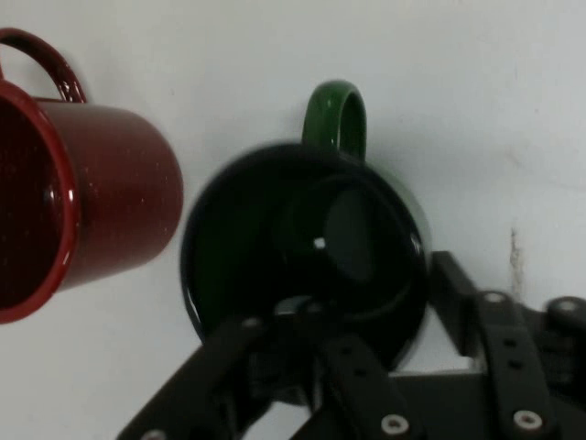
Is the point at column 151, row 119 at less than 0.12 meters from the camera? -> No
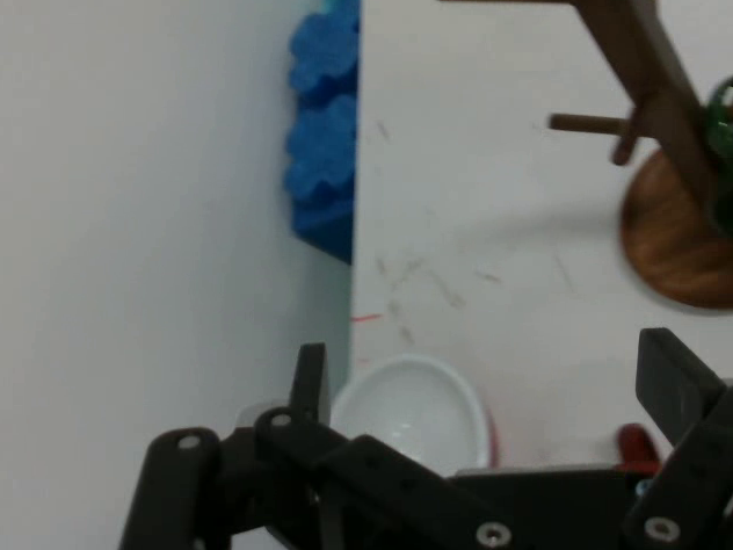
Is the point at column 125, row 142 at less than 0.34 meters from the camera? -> No
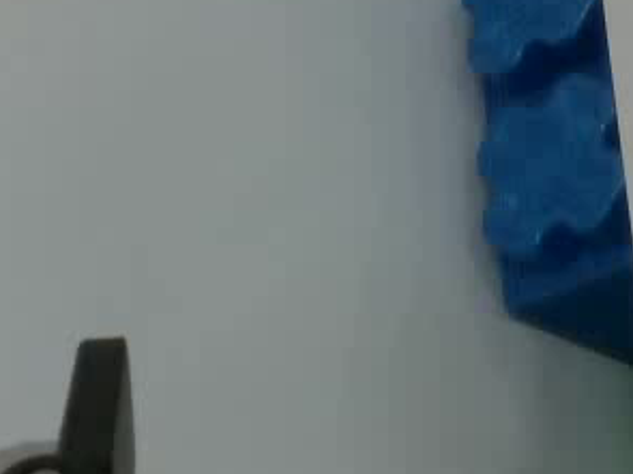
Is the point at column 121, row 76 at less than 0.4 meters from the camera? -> No
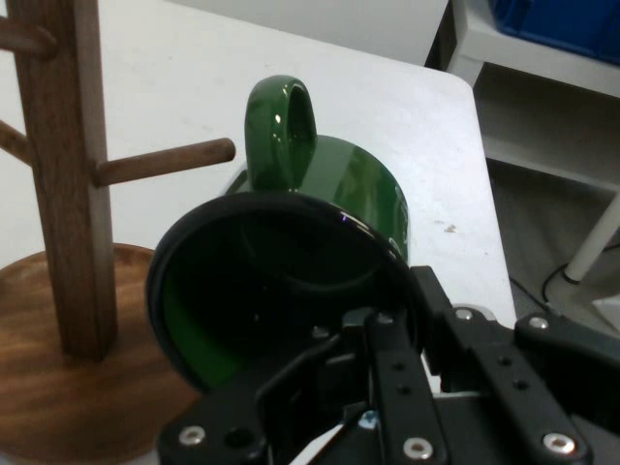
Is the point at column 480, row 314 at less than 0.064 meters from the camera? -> No
